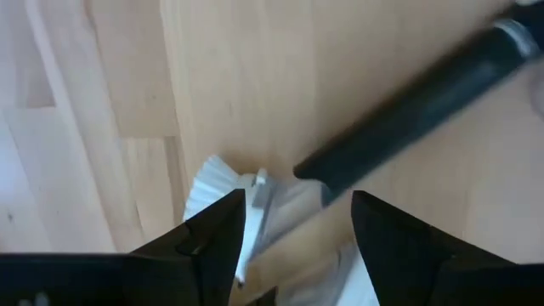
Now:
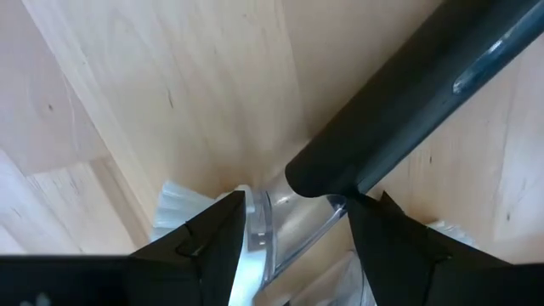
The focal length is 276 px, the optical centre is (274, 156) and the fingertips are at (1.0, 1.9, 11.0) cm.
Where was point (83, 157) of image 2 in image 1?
[161, 133]
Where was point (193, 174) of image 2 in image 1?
[230, 157]
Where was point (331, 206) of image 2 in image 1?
[322, 198]
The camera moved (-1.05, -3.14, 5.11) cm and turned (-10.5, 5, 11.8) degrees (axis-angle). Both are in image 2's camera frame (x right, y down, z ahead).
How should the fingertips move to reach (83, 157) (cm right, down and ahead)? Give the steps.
Same point in image 1: (161, 133)
Lens distortion: small
Without the rotation = (161, 133) rotated by (10.5, -5, -11.8) degrees = (121, 107)
Shift in y = 107 − 157 = -50 px
Pixels from centre = 107 − 156 = -49 px
Depth = (focal length × move down − pixels from centre × move ahead) / shift = (276 × (-3.14) − (-49) × 5.11) / (-50) = (-866.64 − (-250.39)) / (-50) = -616.25 / (-50) = 12.3 cm
Right of the camera = (x − centre x) × depth / focal length = (83 − 274) × 12.3 / 276 = -8.5 cm
Down from the camera = (y − centre y) × depth / focal length = (157 − 156) × 12.3 / 276 = 0.0 cm
From the fingertips = (right, down, depth) − fingertips = (-8.5, 0.0, 12.3) − (1.0, 1.9, 11.0) = (-9.5, -1.9, 1.3) cm
If I closed now, would that point be between the fingertips? no
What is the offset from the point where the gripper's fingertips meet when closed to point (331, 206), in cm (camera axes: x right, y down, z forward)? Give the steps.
Same point in image 1: (322, 198)
Lens distortion: small
Without the rotation = (322, 198) rotated by (10.5, -5, -11.8) degrees = (300, 139)
Shift in y = 139 − 206 = -67 px
Pixels from centre = 139 − 156 = -17 px
Depth = (focal length × move down − pixels from centre × move ahead) / shift = (276 × (-3.14) − (-17) × 5.11) / (-67) = (-866.64 − (-86.87)) / (-67) = -779.77 / (-67) = 11.6 cm
Right of the camera = (x − centre x) × depth / focal length = (331 − 274) × 11.6 / 276 = 2.4 cm
Down from the camera = (y − centre y) × depth / focal length = (206 − 156) × 11.6 / 276 = 2.1 cm
From the fingertips = (right, down, depth) − fingertips = (2.4, 2.1, 11.6) − (1.0, 1.9, 11.0) = (1.4, 0.2, 0.6) cm
If I closed now, would that point be between the fingertips? maybe
